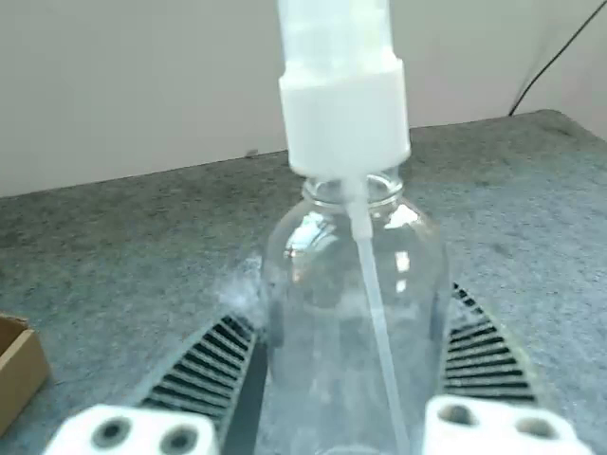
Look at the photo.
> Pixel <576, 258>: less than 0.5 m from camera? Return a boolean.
True
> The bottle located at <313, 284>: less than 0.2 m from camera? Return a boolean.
True
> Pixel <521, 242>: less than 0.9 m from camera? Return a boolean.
True
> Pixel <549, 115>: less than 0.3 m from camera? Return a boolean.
False
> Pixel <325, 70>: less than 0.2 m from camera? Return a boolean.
True
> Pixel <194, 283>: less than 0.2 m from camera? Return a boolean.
False
